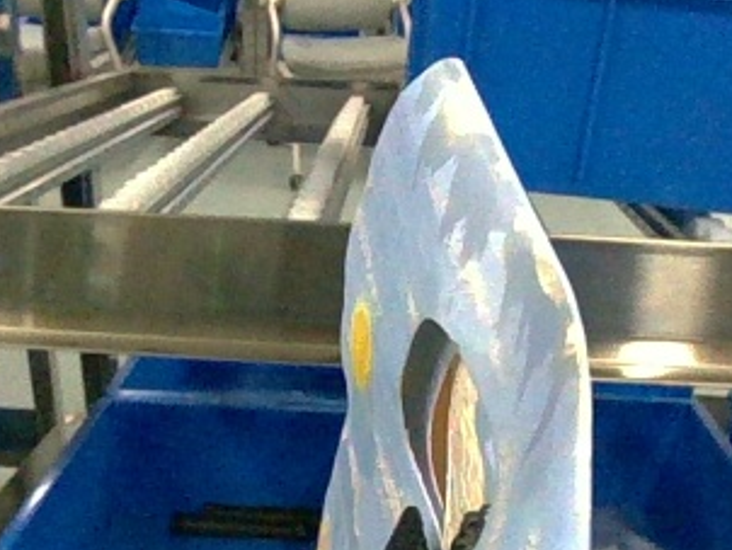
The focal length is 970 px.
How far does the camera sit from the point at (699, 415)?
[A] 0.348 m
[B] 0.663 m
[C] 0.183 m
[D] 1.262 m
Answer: D
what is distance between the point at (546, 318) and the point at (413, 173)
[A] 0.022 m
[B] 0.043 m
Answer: B
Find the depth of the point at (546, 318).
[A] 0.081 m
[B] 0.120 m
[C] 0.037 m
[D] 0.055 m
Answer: A
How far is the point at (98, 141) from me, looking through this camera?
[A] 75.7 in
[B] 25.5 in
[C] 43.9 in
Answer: C
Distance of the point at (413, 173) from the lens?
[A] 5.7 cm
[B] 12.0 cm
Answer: B
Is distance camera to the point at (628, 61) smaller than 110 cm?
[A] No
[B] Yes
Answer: B
